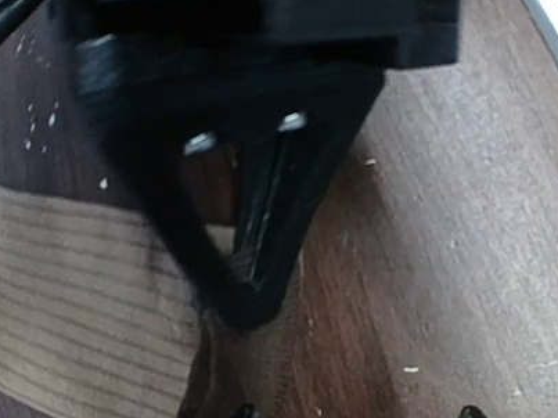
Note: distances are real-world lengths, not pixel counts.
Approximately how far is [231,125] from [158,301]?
83 millimetres

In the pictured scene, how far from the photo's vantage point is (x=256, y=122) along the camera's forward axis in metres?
0.09

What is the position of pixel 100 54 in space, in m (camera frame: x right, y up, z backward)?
(-0.029, 0.024, -0.067)

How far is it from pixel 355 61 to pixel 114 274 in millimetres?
112

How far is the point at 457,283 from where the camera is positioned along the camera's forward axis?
130mm

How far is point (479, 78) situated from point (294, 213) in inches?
3.13

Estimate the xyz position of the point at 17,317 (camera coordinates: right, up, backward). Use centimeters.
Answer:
(-10.4, -4.3, -16.3)

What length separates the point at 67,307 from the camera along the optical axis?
0.519 feet

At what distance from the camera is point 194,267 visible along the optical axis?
0.348 ft

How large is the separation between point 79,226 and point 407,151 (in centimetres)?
11.8

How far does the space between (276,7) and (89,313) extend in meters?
0.14

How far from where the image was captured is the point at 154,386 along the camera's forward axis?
14.6 centimetres

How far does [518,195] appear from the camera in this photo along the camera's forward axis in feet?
0.43

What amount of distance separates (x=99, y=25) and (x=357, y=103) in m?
0.06

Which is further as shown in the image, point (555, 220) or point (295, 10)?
point (555, 220)

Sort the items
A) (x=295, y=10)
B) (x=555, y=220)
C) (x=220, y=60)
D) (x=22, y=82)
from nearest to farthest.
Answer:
(x=295, y=10), (x=220, y=60), (x=555, y=220), (x=22, y=82)

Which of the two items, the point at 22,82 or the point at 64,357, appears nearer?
the point at 64,357

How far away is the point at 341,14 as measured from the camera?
59 mm

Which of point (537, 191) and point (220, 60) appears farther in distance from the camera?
point (537, 191)

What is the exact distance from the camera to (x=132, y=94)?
7.3cm

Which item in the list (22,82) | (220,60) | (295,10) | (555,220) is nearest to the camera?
(295,10)

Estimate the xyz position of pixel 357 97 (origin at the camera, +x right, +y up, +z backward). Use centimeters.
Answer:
(1.7, 2.5, -10.0)

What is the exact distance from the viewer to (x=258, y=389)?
0.452 ft
